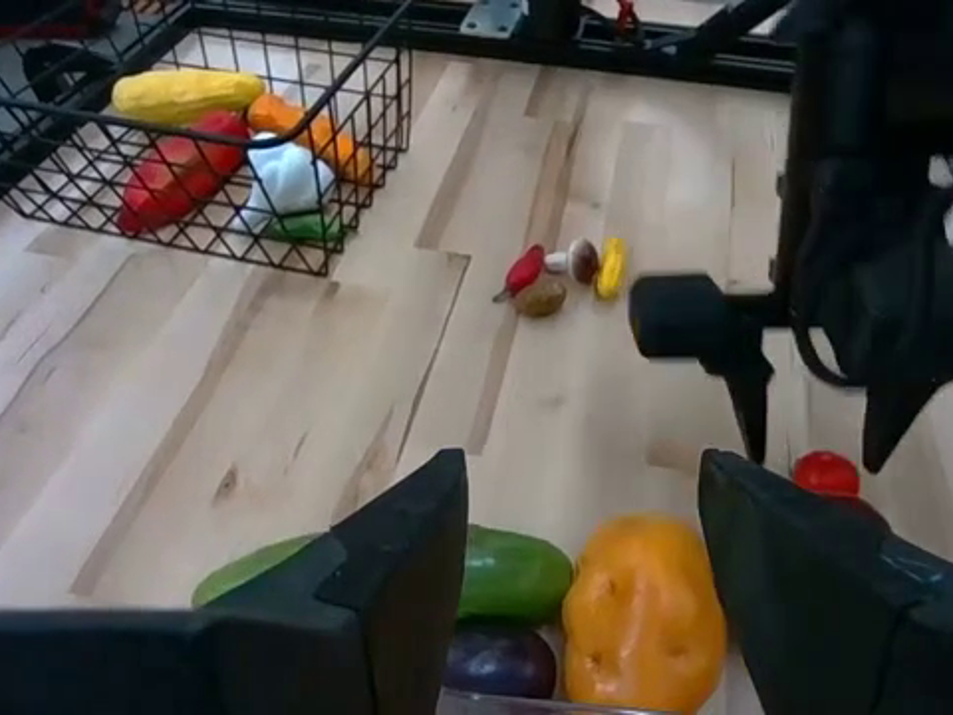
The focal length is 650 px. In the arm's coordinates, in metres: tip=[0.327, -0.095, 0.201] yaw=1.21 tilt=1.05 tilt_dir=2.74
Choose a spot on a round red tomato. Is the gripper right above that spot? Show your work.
Round red tomato: at (824, 473)
Spot straight below the gripper: below the picture
Gap right in the picture ≈ 0.149 m
Gap up in the picture ≈ 0.109 m
Picture right, in the arm's axes = (cos(yaw), sin(yaw)) = (cos(1.21), sin(1.21)) = (0.353, 0.936)
Picture up, in the arm's axes = (-sin(yaw), cos(yaw)) = (-0.936, 0.353)
Move = gap right * picture right + gap up * picture up = 0.149 * (0.353, 0.936) + 0.109 * (-0.936, 0.353) = (-0.049, 0.178) m
Target = tip + move = (0.327, -0.095) + (-0.049, 0.178) = (0.278, 0.083) m
Length of the move = sqrt((-0.049)^2 + 0.178^2) = 0.185 m
Lined up (within 0.02 m)? 0.185 >= 0.02, so no
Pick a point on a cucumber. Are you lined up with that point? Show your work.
Cucumber: at (519, 569)
Spot straight below the gripper: below the picture
Gap right in the picture ≈ -0.003 m
Gap up in the picture ≈ 0.057 m
Picture right, in the arm's axes = (cos(yaw), sin(yaw)) = (cos(1.21), sin(1.21)) = (0.353, 0.936)
Picture up, in the arm's axes = (-sin(yaw), cos(yaw)) = (-0.936, 0.353)
Move = gap right * picture right + gap up * picture up = -0.003 * (0.353, 0.936) + 0.057 * (-0.936, 0.353) = (-0.054, 0.017) m
Target = tip + move = (0.327, -0.095) + (-0.054, 0.017) = (0.273, -0.078) m
Length of the move = sqrt((-0.054)^2 + 0.017^2) = 0.057 m
Lined up (within 0.02 m)? 0.057 >= 0.02, so no
